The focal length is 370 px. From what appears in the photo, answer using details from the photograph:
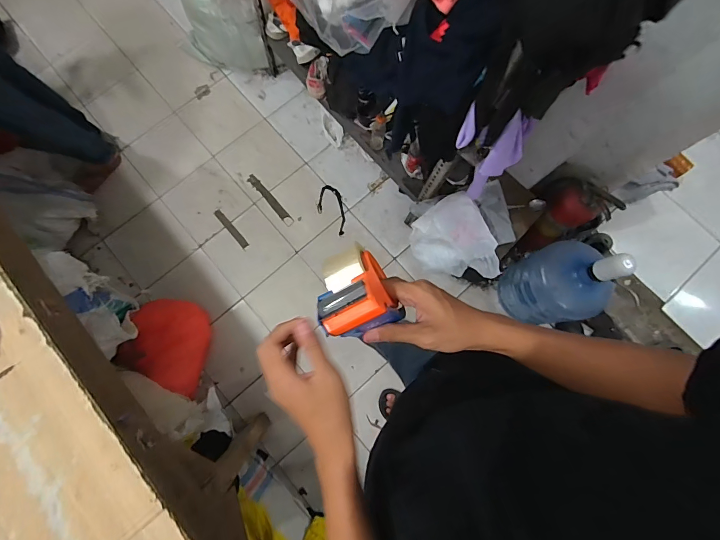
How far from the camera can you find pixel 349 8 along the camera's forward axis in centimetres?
79.3

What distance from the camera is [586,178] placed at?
4.034 feet

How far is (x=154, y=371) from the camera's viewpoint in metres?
1.347

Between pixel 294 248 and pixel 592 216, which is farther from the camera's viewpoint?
pixel 294 248

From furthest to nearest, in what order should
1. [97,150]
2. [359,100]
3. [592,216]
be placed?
1. [97,150]
2. [359,100]
3. [592,216]

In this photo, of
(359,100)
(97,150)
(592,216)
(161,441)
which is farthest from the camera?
(97,150)

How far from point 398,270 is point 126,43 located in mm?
1629

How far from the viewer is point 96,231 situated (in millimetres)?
1544

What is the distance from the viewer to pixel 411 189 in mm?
1376

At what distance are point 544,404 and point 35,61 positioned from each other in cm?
231.4

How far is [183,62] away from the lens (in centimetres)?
167.8

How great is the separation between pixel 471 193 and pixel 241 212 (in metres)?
1.002

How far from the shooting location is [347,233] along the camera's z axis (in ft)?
5.318

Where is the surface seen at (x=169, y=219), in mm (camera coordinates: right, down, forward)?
(-810, -213, 1560)

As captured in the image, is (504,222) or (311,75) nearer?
(504,222)

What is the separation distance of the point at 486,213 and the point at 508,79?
2.085ft

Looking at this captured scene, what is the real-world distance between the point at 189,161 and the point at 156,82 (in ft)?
1.330

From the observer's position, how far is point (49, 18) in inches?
66.17

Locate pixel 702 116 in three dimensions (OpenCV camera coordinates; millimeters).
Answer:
(810, -363, 868)

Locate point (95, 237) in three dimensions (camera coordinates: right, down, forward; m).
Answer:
(-1.111, -0.137, 1.543)

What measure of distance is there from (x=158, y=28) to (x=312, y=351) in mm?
1981

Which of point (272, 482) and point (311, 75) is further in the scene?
point (311, 75)

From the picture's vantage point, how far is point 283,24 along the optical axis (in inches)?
55.12
